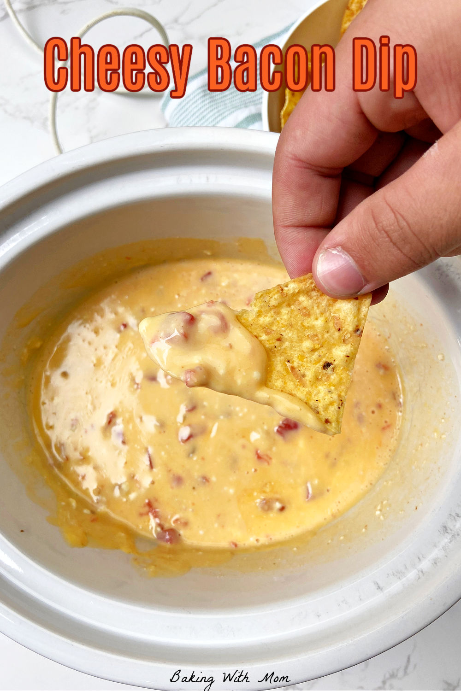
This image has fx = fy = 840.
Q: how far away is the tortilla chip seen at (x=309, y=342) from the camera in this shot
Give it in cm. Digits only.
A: 27
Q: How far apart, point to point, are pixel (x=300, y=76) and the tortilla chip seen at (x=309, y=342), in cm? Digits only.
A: 11
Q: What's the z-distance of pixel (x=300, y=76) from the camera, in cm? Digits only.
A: 31
